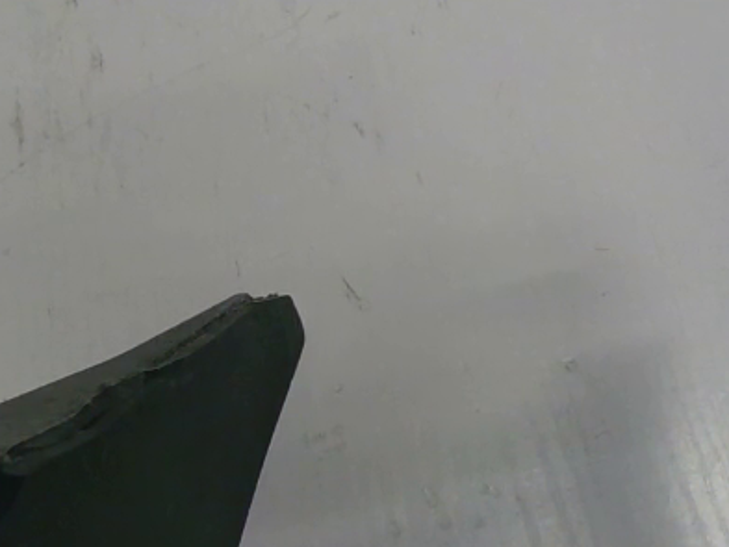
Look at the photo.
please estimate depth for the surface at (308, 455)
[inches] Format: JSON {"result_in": 7.9}
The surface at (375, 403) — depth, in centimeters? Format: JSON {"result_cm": 20.1}
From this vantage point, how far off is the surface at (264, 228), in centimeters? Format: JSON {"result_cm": 21.6}
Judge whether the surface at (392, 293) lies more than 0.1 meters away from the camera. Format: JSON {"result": true}
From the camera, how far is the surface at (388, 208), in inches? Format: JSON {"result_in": 8.4}
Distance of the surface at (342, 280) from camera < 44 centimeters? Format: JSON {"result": true}
